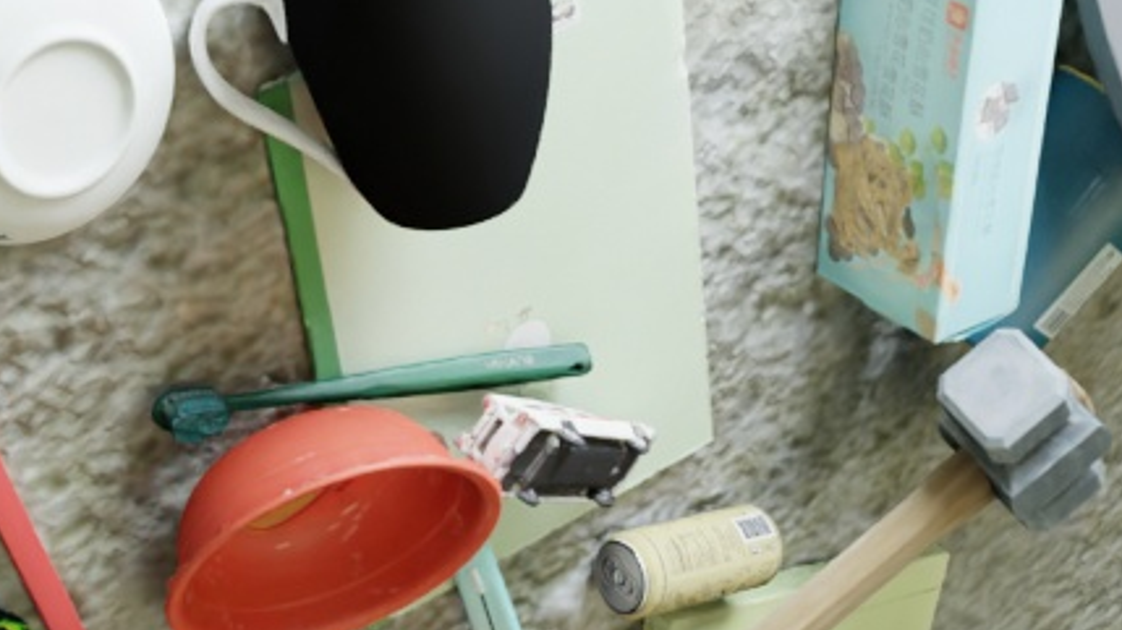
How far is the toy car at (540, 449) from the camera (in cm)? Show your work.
Endpoints: (458, 436), (630, 475)
Actual span ≈ 7.0 cm
Span in the image = √((630 − 458)² + (475 − 436)²) = 176 px
Focal length ≈ 2400 px
Depth = focal length × actual span / span in the image = 2400 × 7.0 / 176 = 95.5 cm
